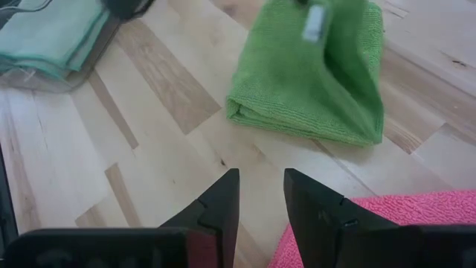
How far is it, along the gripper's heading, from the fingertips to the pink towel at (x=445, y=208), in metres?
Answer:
Around 0.034 metres to go.
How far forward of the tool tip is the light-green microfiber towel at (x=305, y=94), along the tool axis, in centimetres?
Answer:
About 10.4 centimetres along the axis.
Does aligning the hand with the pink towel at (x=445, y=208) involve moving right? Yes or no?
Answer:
yes
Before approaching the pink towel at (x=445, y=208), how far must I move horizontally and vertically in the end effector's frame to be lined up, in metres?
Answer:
Aligning the claw with the pink towel at (x=445, y=208) in the gripper's frame takes 0.125 metres to the right and 0.044 metres down.
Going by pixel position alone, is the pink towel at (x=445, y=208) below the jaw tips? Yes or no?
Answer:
Yes.
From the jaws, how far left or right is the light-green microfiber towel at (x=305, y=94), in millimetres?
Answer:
Roughly 45 millimetres to the right for the light-green microfiber towel at (x=305, y=94).
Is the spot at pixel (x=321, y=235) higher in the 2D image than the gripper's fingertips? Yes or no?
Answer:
No.
